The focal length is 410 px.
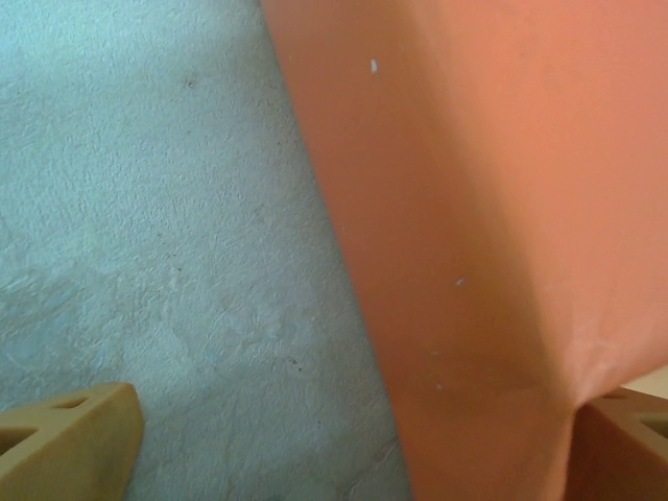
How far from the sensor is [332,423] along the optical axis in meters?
0.104

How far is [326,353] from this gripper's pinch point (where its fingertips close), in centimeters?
1.6

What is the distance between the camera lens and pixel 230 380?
0.335 feet

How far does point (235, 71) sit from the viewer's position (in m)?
0.127

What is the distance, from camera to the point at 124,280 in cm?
10.4

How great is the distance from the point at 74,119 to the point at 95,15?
0.121ft

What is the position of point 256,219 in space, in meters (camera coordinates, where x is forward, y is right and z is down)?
(0.115, -0.021, -0.008)

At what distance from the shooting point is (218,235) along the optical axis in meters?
0.112

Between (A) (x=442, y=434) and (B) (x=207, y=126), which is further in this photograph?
(B) (x=207, y=126)

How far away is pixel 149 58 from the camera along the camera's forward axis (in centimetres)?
12.3

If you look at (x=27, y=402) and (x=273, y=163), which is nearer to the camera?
(x=27, y=402)

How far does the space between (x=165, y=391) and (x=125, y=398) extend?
1.1cm

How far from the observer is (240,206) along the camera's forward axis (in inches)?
4.54

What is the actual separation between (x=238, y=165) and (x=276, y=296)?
4.0 centimetres

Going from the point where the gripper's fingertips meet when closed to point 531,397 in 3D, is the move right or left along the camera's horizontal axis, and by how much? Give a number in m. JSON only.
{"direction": "right", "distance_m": 0.033}

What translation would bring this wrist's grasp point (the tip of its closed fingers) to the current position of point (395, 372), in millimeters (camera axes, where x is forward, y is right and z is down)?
(9, 16, -3)

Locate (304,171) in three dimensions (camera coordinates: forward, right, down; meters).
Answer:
(0.122, -0.008, -0.023)

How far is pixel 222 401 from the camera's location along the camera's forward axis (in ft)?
0.329

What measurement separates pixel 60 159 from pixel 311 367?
88 mm

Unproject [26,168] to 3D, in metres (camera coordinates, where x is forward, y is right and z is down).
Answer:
(0.107, -0.081, -0.021)

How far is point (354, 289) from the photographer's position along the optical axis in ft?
0.374

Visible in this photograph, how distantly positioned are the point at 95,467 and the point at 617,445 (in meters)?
0.095

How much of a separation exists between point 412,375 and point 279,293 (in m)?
0.040

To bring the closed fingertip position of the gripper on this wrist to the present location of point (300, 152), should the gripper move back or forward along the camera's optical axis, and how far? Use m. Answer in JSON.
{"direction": "forward", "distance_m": 0.030}
